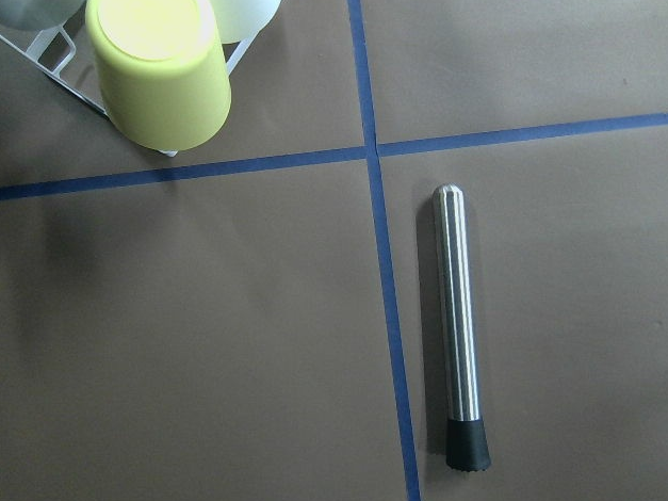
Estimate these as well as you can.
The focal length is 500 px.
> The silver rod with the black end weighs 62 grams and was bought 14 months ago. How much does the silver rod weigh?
62 grams
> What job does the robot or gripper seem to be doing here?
The task isn't clear from the photo, though it may involve picking up the item lying on the surface.
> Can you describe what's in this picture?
A shiny metal rod with a black end lies on a grayish-brown surface marked with blue lines, and a pale yellow-green cylindrical object sits with other rounded items on a white rack in the upper left.
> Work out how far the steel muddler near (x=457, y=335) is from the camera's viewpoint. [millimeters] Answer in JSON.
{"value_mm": 362}
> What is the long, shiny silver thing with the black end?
It looks like a steel muddler, a bar tool for crushing ingredients.
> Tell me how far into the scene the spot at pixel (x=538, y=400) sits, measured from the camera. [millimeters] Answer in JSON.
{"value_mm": 378}
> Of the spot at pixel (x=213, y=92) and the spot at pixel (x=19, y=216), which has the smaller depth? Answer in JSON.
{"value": "spot at pixel (x=213, y=92)"}
